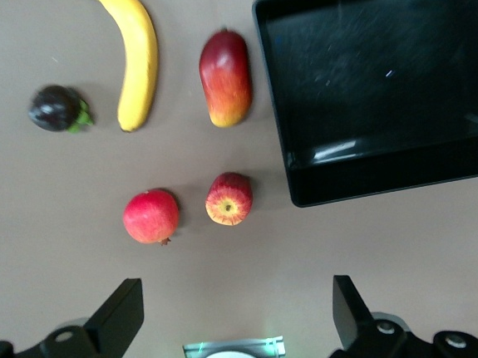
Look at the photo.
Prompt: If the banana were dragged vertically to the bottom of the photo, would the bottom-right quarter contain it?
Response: no

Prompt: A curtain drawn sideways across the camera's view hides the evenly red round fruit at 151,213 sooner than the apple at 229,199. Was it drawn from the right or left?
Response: left

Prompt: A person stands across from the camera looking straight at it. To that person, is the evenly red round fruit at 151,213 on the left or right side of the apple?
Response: right

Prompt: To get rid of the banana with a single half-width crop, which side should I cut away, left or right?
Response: left

